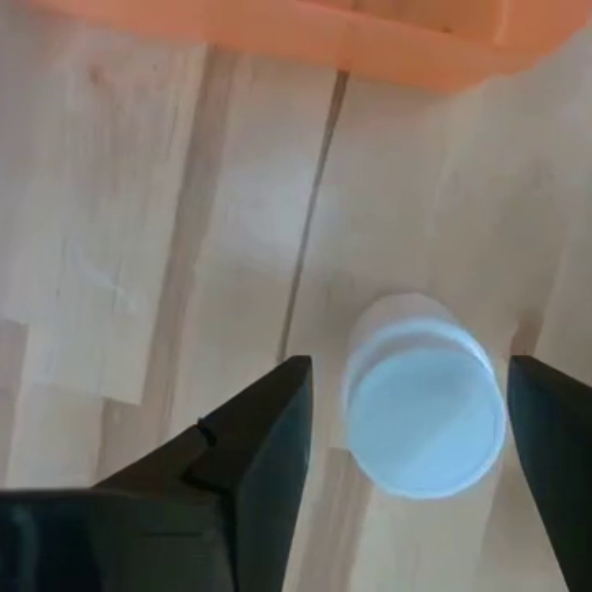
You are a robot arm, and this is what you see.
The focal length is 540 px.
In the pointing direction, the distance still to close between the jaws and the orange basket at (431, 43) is 35 mm.
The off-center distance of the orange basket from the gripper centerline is 3 mm to the right.
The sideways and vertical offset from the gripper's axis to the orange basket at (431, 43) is 3 mm to the right and 66 mm up.
